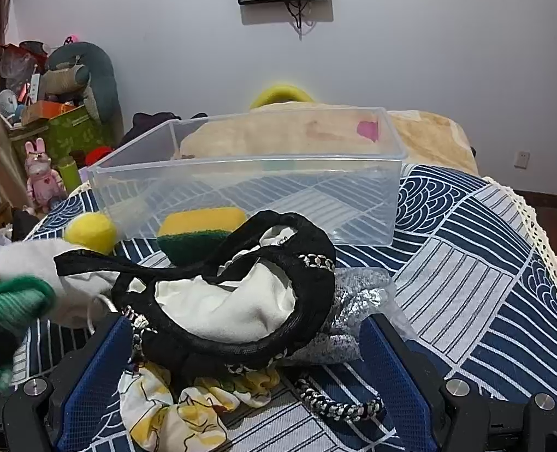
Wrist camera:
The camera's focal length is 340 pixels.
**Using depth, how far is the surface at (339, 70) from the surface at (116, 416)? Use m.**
1.548 metres.

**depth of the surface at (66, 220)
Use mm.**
353 millimetres.

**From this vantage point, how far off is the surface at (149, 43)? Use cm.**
144.8 centimetres.

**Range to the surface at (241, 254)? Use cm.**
18.4 centimetres.

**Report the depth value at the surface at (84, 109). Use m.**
1.443 metres.

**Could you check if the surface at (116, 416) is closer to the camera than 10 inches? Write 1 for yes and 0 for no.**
1

